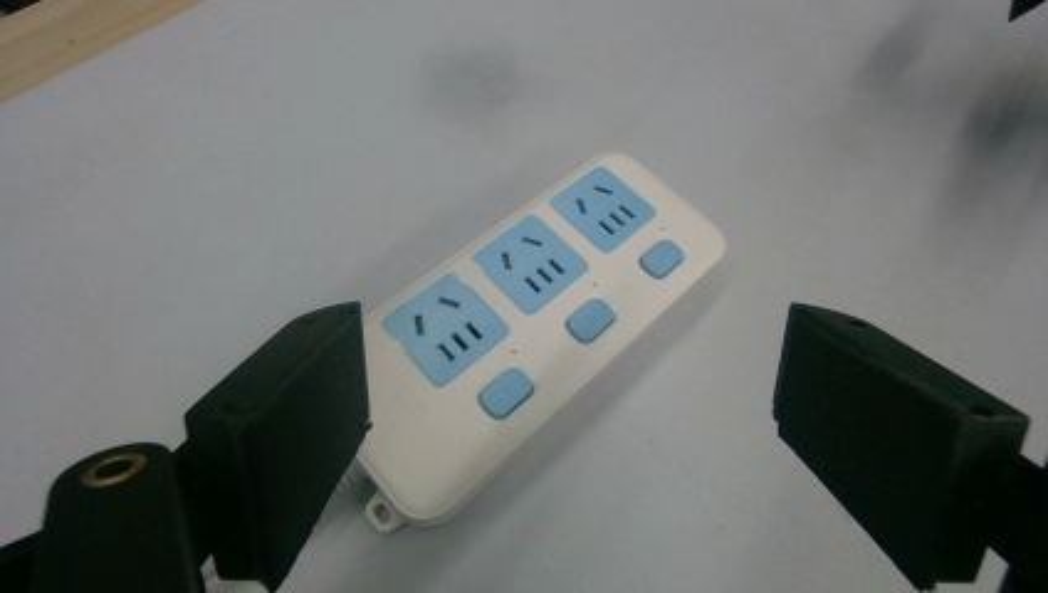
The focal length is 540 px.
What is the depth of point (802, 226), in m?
0.268
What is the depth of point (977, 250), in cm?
27.0
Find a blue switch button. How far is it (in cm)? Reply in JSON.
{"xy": [661, 260], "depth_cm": 21.4}
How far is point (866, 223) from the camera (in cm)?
27.2
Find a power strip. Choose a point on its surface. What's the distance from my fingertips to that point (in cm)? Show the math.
Where the fingertips would meet: at (569, 332), depth ≈ 11.4 cm
Power strip: at (495, 337), depth ≈ 19.4 cm
Ahead = object depth − fingertip depth = 19.4 − 11.4 = 8.0 cm
Right of the fingertips ≈ -2.0 cm
Down from the fingertips ≈ 0.7 cm
Straight-line distance = √(ahead² + right² + down²) = √(8.0² + (-2.0)² + 0.7²) = 8.3 cm
